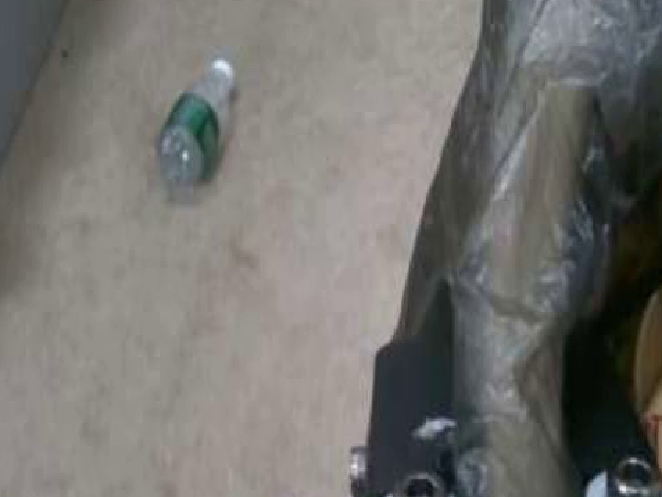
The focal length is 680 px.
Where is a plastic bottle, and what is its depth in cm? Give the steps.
Pixel: (192, 138)
Endpoints: (166, 121), (223, 134)
Apparent size = sqrt((223 - 166)^2 + (134 - 121)^2) = 58 px
Physical size ≈ 6.4 cm
Depth = focal length * physical size / apparent size = 680 * 6.4 / 58 = 75.0 cm
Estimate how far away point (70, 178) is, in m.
0.825
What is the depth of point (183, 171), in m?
0.767
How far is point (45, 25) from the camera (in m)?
0.950
